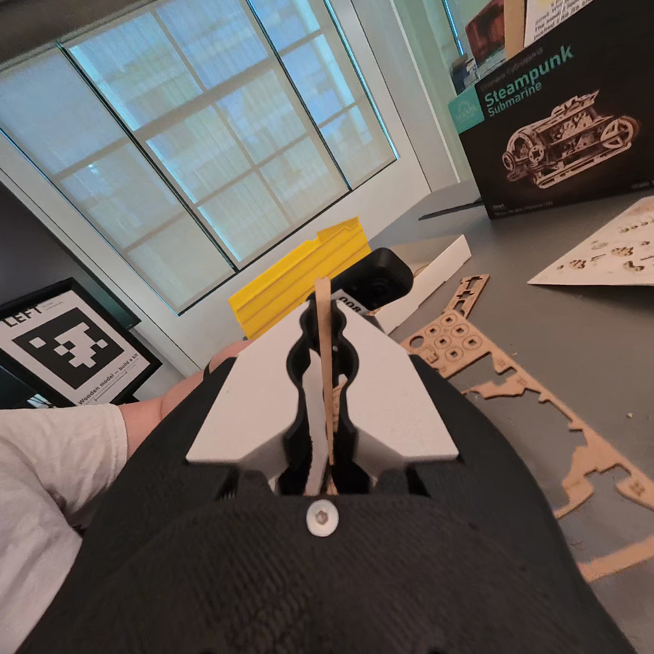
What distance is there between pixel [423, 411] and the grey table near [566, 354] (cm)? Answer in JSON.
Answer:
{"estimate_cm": 17.7}
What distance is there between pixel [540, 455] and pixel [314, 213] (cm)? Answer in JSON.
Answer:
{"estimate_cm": 310.4}
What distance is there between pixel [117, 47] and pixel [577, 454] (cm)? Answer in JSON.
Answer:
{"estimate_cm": 354.3}
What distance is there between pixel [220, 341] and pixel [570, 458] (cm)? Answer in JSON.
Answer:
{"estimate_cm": 288.3}
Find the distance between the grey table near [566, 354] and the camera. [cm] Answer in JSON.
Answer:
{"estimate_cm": 18.7}
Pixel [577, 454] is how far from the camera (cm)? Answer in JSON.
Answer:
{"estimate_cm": 14.1}
